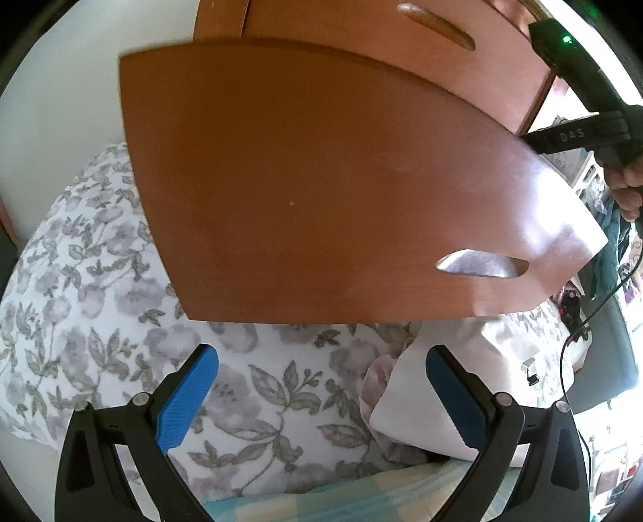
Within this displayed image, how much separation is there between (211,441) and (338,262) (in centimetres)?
22.0

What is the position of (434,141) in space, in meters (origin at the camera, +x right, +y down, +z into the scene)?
(0.036, -0.043, 0.064)

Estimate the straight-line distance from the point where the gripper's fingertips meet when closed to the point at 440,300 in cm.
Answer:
8.8

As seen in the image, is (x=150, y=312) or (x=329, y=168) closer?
(x=329, y=168)

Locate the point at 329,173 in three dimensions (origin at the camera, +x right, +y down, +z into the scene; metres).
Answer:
(0.003, -0.032, 0.072)

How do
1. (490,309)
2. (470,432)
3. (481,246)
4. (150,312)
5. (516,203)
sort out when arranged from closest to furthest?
(470,432) < (516,203) < (481,246) < (490,309) < (150,312)

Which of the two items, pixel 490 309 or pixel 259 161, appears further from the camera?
pixel 490 309

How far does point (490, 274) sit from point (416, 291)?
2.23 inches

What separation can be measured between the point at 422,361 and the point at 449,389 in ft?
0.511

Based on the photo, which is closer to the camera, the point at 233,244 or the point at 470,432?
the point at 470,432

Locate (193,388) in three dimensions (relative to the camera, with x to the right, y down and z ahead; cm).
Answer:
(-5.0, 4.5, 8.1)

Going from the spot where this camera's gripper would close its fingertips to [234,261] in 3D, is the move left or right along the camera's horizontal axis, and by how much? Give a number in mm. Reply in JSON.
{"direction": "left", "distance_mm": 37}

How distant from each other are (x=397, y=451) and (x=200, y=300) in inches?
9.80

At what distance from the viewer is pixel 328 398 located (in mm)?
244

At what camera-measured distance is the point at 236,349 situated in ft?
0.824

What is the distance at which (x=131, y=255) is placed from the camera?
279 millimetres

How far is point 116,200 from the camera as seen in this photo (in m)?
0.327

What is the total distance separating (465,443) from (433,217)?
0.090m

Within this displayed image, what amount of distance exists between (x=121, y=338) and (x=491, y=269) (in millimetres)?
363

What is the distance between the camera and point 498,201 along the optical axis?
86 mm

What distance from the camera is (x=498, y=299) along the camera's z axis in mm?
175

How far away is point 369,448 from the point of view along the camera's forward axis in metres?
0.215

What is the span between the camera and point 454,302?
16.3 cm

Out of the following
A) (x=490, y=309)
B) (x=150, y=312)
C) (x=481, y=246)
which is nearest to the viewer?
(x=481, y=246)

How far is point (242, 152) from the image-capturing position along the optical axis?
0.205 ft

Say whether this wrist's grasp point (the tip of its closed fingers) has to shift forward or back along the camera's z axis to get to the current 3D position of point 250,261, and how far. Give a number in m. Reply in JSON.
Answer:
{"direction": "back", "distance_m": 0.029}

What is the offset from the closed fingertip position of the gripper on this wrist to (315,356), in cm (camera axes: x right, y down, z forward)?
(-0.6, 5.7, 13.9)
